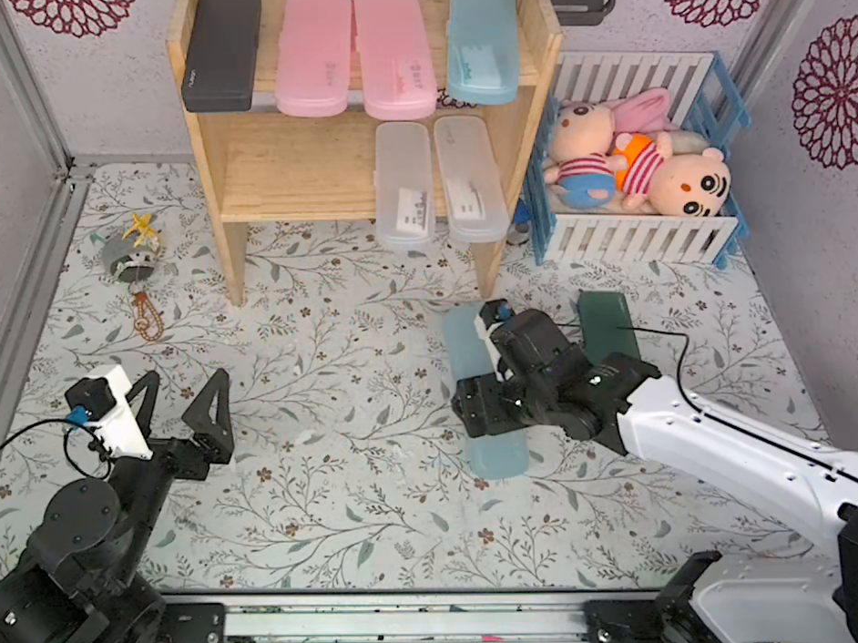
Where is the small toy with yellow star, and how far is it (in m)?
(136, 256), 1.027 m
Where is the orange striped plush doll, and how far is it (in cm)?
(674, 172), 102.7 cm
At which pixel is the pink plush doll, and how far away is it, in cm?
(586, 137), 106.4 cm
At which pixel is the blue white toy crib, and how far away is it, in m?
(704, 98), 1.167 m
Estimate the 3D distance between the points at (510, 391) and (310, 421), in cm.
30.4
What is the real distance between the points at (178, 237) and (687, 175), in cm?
80.6
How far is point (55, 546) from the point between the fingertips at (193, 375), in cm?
22.8
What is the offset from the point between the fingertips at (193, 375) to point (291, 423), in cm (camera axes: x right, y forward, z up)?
8.7, 20.3, -11.0
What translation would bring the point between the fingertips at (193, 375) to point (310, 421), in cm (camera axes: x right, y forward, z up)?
11.1, 20.6, -10.9
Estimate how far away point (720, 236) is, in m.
1.040
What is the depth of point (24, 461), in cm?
88.8
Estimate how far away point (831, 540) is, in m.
0.458
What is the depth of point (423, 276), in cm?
108.2
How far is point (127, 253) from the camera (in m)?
1.026
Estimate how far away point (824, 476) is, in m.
0.464
